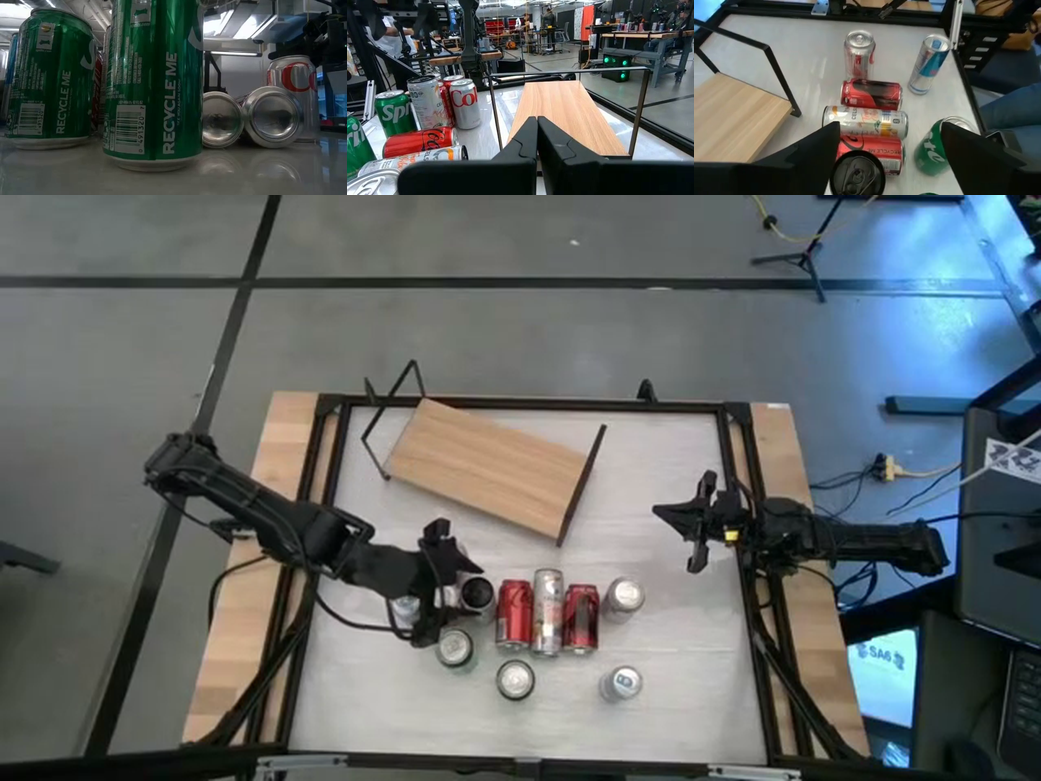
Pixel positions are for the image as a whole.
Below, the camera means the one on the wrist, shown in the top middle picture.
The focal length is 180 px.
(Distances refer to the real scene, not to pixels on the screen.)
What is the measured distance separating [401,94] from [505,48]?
4167mm

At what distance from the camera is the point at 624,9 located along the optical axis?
10.990 ft

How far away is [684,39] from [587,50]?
1596 millimetres

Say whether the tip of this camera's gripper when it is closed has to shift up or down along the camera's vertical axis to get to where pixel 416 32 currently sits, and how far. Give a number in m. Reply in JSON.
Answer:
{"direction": "up", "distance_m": 0.143}

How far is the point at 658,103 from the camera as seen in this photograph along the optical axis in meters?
2.439

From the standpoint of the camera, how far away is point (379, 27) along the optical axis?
331 mm

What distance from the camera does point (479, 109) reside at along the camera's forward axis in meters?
0.478

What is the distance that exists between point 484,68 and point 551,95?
1.161 ft

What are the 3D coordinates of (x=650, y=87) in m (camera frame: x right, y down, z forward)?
(2.295, -0.195, 3.042)

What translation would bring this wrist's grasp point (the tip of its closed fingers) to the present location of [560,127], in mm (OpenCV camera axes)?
(69, 38, 230)

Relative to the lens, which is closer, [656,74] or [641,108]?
[641,108]

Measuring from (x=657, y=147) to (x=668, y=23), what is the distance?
126.85 inches

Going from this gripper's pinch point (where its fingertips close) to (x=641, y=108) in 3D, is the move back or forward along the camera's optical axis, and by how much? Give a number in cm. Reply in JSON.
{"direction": "forward", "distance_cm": 12.3}

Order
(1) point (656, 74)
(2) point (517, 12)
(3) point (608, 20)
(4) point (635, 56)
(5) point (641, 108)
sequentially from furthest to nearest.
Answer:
(2) point (517, 12) → (3) point (608, 20) → (4) point (635, 56) → (1) point (656, 74) → (5) point (641, 108)

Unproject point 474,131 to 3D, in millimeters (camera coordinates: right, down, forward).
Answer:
(-114, 87, 452)

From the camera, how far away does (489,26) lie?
4.076 metres

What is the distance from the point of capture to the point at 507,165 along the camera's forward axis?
35 millimetres

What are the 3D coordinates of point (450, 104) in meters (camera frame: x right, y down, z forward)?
(-0.177, 0.017, 0.451)

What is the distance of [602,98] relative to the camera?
1.811ft

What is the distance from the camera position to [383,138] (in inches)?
18.40

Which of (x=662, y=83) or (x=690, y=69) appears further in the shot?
(x=690, y=69)

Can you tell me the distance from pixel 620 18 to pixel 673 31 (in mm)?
1176

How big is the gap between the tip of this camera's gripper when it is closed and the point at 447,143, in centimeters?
27.0

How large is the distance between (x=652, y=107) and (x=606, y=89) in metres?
0.850

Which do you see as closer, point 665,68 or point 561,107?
point 561,107

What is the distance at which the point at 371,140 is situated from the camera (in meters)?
0.461

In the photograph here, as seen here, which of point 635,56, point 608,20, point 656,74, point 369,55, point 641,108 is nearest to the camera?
point 641,108
